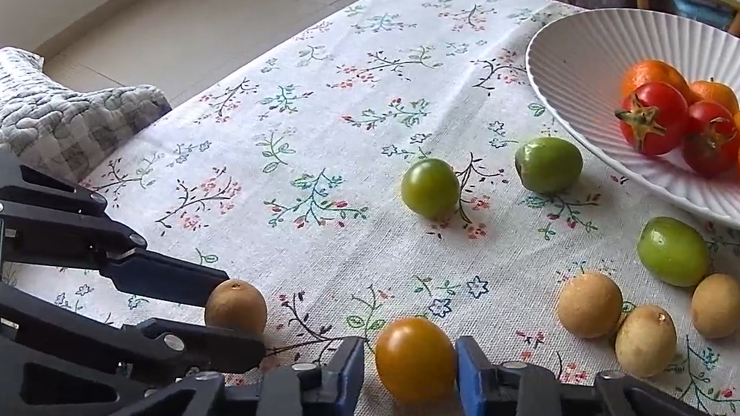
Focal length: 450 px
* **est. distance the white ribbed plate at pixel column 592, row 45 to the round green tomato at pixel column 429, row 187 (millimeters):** 156
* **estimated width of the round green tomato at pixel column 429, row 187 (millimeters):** 29
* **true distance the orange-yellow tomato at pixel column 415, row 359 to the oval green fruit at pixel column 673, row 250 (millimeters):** 113
